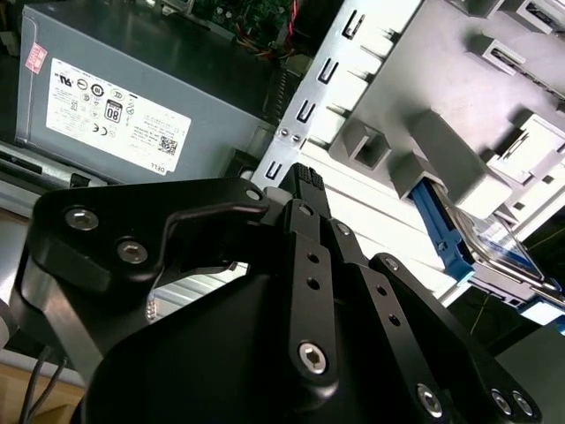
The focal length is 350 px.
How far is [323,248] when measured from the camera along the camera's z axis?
103 millimetres

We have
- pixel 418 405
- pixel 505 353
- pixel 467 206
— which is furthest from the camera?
pixel 505 353

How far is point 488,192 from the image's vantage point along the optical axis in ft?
0.750

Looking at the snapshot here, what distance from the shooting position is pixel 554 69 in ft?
1.021

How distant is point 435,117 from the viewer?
326 mm

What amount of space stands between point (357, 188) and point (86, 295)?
355mm

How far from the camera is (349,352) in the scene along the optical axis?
0.080m

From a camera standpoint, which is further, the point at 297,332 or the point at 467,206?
the point at 467,206

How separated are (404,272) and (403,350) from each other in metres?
0.047

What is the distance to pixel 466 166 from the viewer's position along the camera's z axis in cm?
24.5

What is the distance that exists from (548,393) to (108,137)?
2092mm

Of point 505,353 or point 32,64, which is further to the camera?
point 505,353

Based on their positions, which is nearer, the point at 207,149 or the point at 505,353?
the point at 207,149

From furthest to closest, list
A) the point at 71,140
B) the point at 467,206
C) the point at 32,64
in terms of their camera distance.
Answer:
the point at 467,206 > the point at 71,140 > the point at 32,64

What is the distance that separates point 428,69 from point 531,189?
0.634 ft

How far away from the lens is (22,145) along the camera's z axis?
0.209m

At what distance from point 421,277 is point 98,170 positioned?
411mm

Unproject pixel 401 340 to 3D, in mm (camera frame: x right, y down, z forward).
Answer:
(27, 29, 78)

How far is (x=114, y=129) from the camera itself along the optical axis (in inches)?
7.97

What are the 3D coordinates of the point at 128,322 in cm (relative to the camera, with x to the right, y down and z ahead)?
(-3.1, 2.2, 6.9)

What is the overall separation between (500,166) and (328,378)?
1.230 feet

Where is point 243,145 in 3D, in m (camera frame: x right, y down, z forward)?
(-0.022, -0.038, 0.204)

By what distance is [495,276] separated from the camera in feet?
0.837
